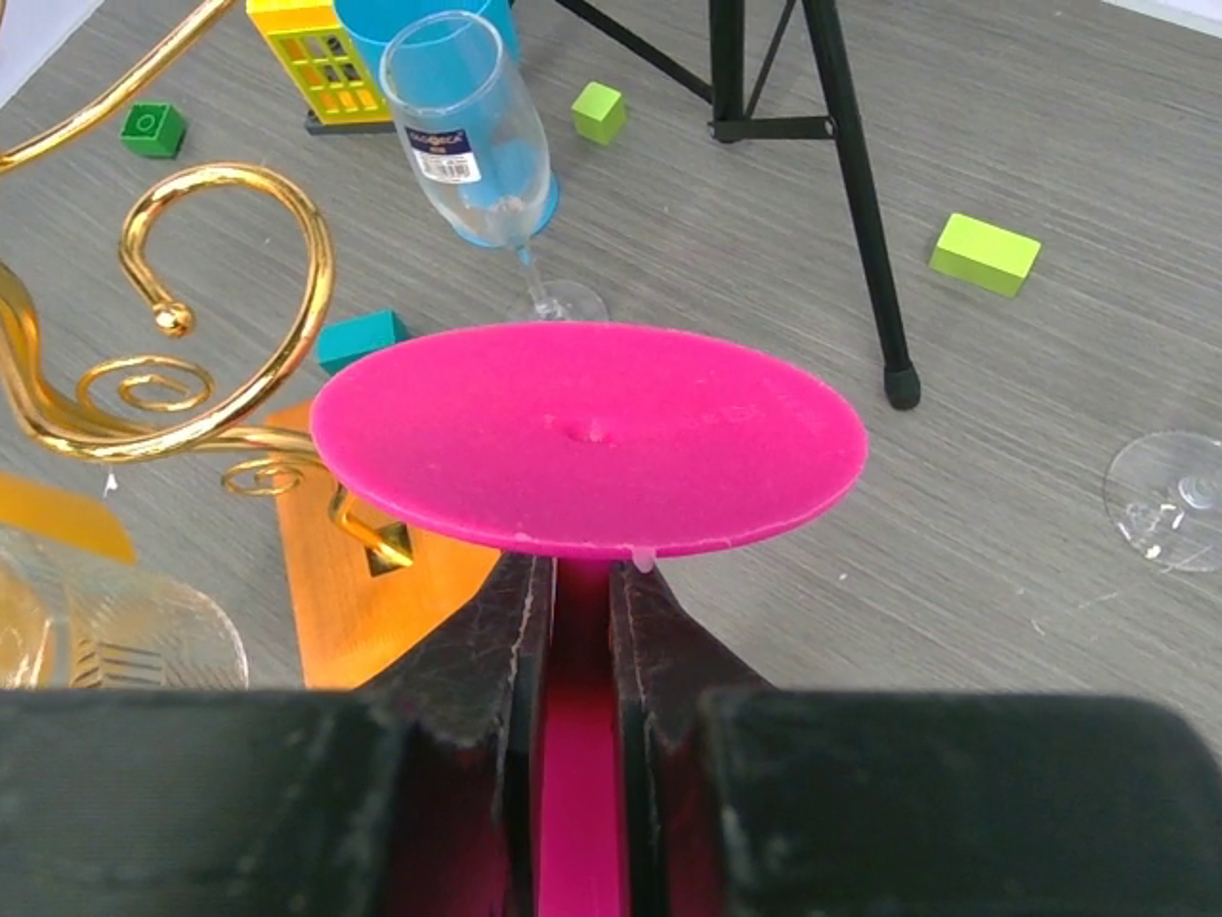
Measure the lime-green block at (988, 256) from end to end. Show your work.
True size: about 4.9 cm
Opposite edges: (940, 239), (1028, 271)
Apparent size = sqrt((1028 - 940)^2 + (271 - 239)^2) = 94 px
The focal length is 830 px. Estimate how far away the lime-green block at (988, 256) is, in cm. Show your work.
Depth = focal length * true size / apparent size = 830 * 4.9 / 94 = 43.3 cm
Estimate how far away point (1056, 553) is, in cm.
41.8
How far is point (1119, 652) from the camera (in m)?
0.399
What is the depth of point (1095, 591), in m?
0.409
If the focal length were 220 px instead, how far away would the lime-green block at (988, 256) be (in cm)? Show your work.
Depth = focal length * true size / apparent size = 220 * 4.9 / 94 = 11.5 cm
